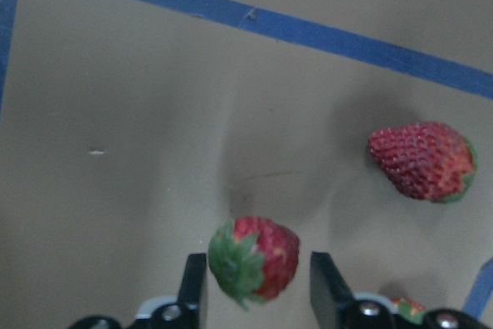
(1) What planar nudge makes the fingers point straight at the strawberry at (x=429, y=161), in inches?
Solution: You'd go 2.4 inches right and 2.0 inches up.
